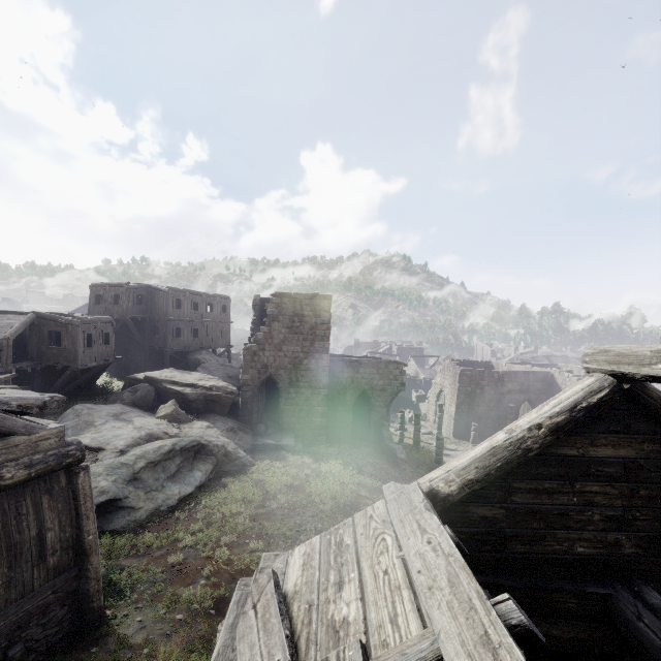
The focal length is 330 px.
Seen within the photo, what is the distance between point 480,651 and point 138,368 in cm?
3456

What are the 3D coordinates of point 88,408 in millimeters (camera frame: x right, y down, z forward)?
(-12733, 4099, 17375)

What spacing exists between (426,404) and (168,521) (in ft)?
107

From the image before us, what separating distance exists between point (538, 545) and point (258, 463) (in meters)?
16.2

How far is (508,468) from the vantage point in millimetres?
3963

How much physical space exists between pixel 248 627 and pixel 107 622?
6688 mm

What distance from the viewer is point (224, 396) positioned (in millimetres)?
21094

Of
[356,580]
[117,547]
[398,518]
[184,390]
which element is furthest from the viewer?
[184,390]

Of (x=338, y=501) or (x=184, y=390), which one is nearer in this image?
(x=338, y=501)

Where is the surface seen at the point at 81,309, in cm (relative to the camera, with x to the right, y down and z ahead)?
(-3939, -334, 5219)

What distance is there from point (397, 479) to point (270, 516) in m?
9.04

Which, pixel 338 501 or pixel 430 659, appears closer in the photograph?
pixel 430 659

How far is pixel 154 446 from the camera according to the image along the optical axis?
13.9m

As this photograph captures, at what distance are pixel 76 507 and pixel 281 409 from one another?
54.4 ft

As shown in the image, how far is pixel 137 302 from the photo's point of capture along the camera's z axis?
3525cm

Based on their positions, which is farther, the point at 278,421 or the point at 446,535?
the point at 278,421

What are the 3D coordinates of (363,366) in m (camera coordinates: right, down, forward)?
(2.43, 2.66, 24.69)

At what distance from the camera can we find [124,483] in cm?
1191

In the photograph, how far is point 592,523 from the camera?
4.11 m

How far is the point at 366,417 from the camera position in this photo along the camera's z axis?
91.9ft

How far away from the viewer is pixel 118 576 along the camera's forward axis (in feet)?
27.2

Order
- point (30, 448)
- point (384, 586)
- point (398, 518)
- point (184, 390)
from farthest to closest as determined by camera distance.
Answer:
point (184, 390) > point (30, 448) > point (398, 518) > point (384, 586)

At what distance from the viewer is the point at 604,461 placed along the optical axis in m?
4.15
